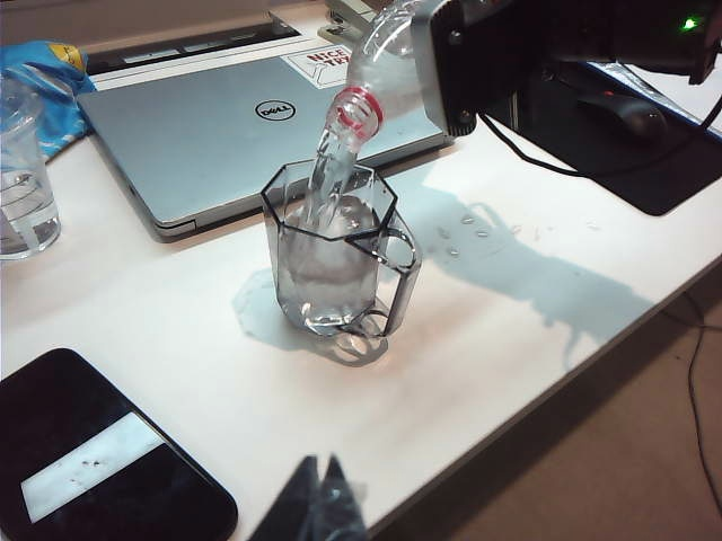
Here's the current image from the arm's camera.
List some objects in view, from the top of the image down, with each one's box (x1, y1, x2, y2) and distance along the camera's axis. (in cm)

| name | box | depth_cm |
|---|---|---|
| blue plastic bag | [0, 41, 95, 160] | 50.2 |
| silver laptop | [79, 57, 448, 237] | 46.5 |
| black mouse pad | [487, 63, 722, 215] | 61.0 |
| clear plastic cup | [0, 77, 60, 259] | 37.0 |
| black computer mouse | [578, 91, 668, 143] | 57.0 |
| clear glass mug | [262, 160, 421, 337] | 31.2 |
| black smartphone | [0, 349, 238, 541] | 27.6 |

